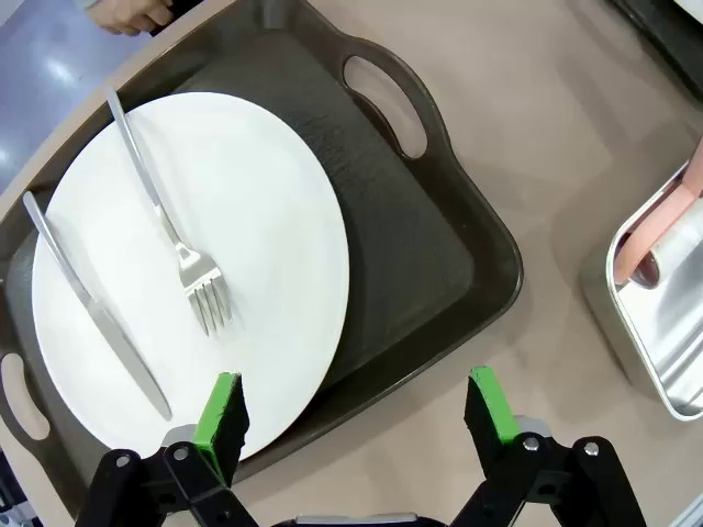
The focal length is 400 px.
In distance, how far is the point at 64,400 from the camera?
0.767 ft

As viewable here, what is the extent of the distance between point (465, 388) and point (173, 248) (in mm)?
205

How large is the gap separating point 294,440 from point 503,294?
143 millimetres

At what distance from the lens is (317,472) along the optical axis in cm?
23.3

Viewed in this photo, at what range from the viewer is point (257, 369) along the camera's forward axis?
22.4cm

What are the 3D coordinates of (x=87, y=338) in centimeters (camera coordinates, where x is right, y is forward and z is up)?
(-19.0, 24.2, -5.0)

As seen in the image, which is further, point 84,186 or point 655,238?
point 84,186

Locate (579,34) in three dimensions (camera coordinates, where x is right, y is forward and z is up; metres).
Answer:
(0.184, 0.243, 0.188)

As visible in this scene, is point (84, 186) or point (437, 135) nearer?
point (437, 135)

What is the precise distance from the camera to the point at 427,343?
0.217 metres

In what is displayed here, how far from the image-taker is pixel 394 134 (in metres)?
0.248

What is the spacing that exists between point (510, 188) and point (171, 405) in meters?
0.260

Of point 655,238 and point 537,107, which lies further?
point 537,107

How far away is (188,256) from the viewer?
239mm

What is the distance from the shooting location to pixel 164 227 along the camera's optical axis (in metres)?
0.237

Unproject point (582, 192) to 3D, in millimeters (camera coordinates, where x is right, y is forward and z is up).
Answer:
(154, 231, 51)

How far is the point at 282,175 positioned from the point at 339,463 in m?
0.182

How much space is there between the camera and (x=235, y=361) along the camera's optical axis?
229 millimetres

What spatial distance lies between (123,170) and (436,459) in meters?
0.287

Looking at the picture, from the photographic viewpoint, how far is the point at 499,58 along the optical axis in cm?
24.8

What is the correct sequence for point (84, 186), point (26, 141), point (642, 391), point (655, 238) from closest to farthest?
point (655, 238), point (642, 391), point (84, 186), point (26, 141)

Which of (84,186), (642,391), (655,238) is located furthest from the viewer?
(84,186)

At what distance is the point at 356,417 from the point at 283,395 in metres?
0.049
